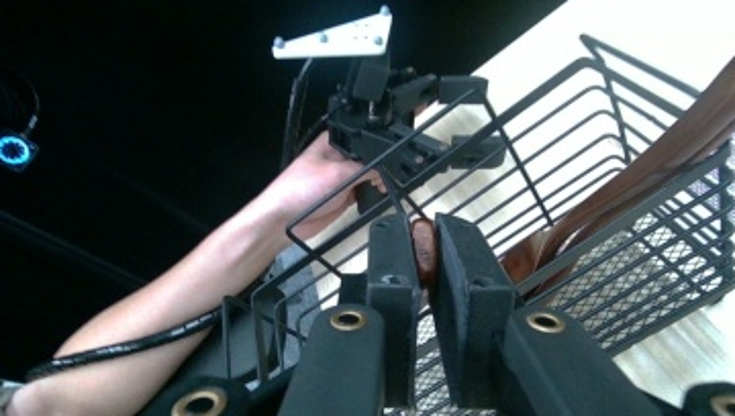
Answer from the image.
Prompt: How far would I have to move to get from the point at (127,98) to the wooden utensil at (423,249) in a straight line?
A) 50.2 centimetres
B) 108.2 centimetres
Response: B)

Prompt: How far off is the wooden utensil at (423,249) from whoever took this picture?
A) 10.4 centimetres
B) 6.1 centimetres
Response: A)

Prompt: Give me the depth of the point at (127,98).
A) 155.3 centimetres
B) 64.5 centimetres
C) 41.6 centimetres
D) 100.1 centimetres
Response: D)

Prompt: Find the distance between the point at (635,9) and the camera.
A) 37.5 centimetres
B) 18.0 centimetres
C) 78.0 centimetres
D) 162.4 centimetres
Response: A)

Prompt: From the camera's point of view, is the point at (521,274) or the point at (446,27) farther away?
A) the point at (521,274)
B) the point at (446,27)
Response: B)

